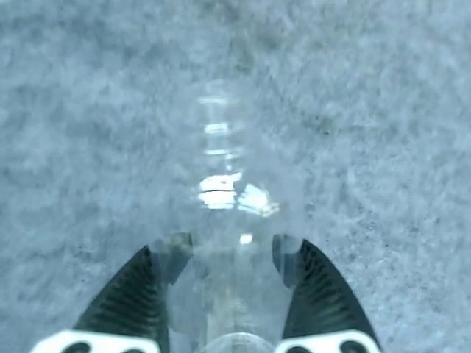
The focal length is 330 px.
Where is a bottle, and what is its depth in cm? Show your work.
Pixel: (239, 202)
Edge pixels: (177, 214), (302, 220)
Size in pixels = √((302 - 177)² + (220 - 214)²) = 125 px
Physical size ≈ 4.9 cm
Depth = focal length × physical size / size in pixels = 330 × 4.9 / 125 = 12.9 cm
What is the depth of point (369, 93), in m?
0.14
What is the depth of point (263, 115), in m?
0.14
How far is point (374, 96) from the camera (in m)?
0.14
